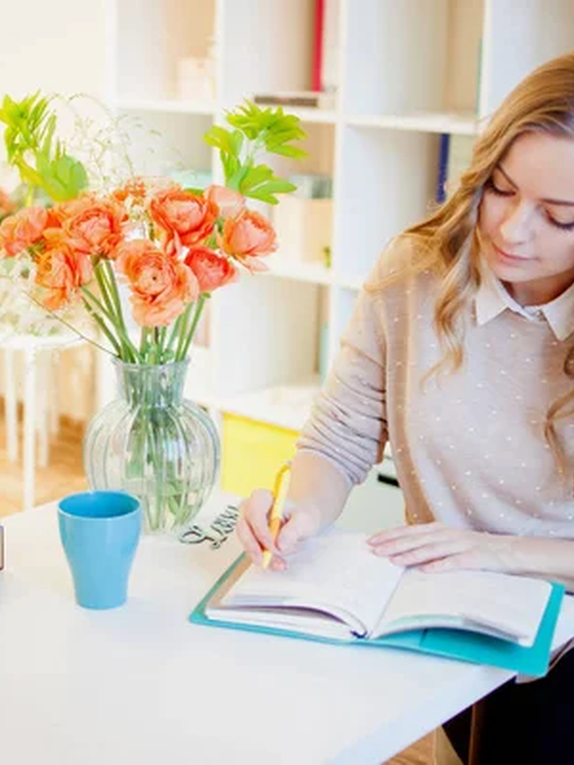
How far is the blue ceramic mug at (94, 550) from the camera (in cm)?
129.1
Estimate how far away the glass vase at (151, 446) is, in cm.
149.9
